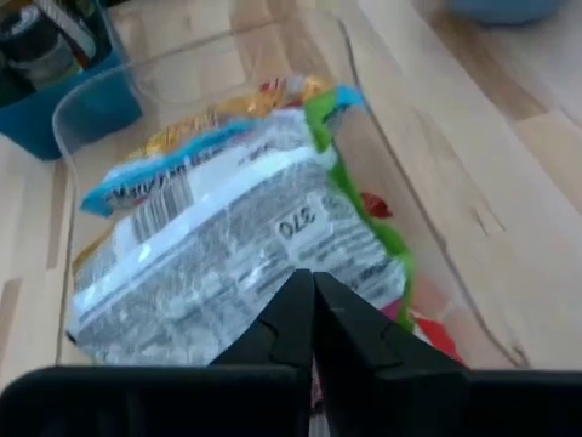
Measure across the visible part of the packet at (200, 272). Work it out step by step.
Real size ≈ 12.1 cm
Edge pixels: (72, 335), (356, 196)
Apparent size = sqrt((356 - 72)^2 + (335 - 196)^2) = 316 px
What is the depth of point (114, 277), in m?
0.148
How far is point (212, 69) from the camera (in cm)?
39.1
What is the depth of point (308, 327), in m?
0.071
